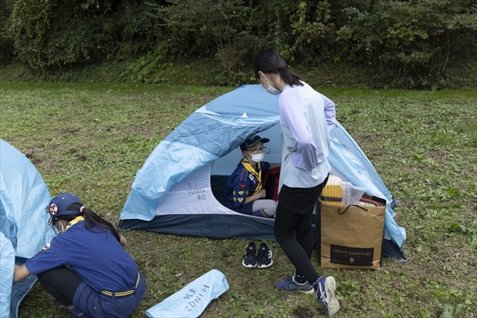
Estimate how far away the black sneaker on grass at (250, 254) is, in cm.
350.2
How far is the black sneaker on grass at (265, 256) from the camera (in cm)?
348.4
